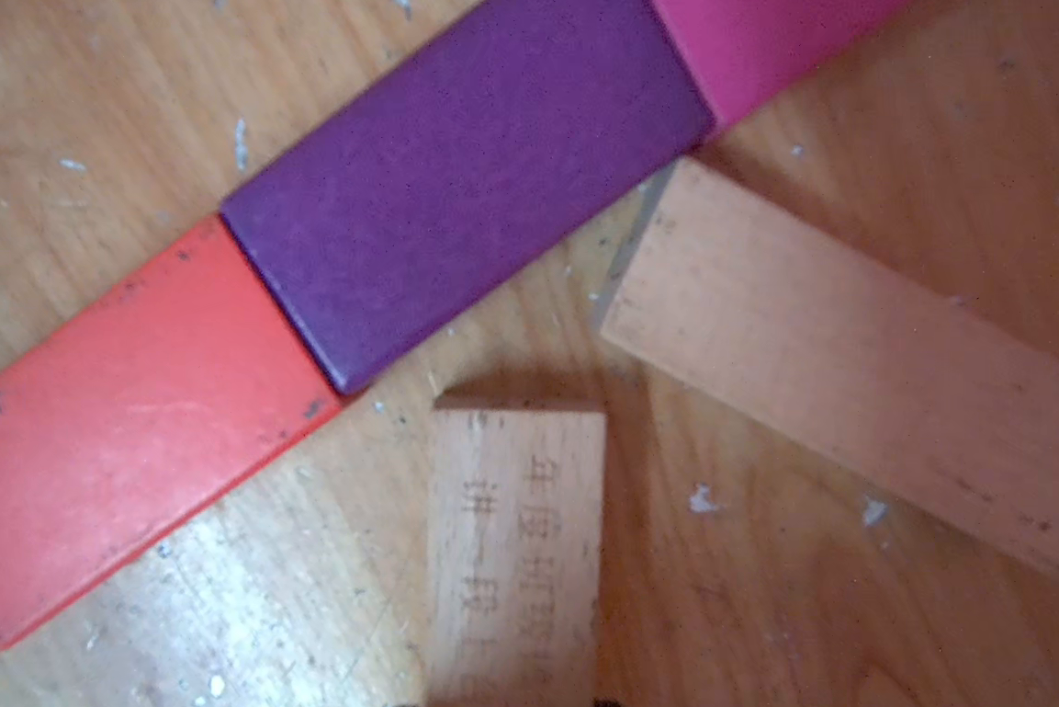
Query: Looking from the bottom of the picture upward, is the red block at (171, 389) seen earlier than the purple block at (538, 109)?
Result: yes
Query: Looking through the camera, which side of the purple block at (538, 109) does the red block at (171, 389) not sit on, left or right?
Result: right
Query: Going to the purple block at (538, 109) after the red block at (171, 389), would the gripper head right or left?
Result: right
